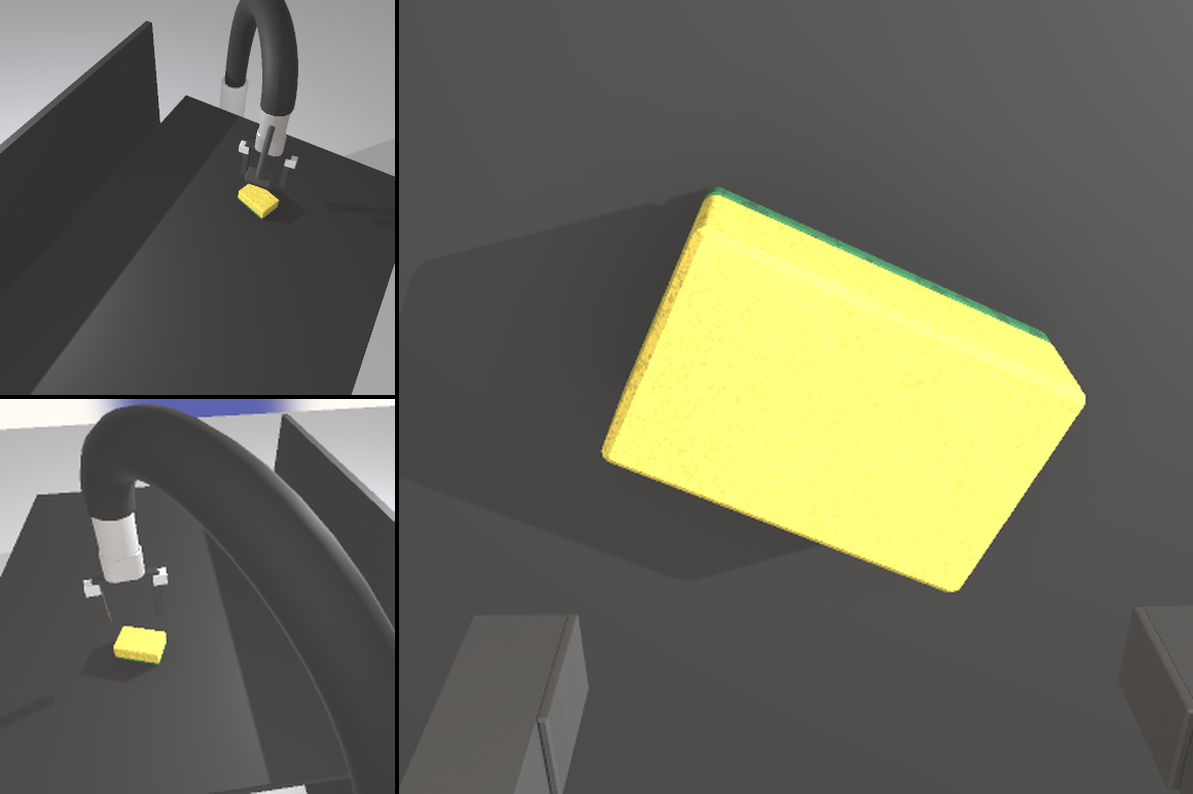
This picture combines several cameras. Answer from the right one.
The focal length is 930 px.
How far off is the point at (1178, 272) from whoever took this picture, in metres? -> 0.224 m
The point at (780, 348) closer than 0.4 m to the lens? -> yep
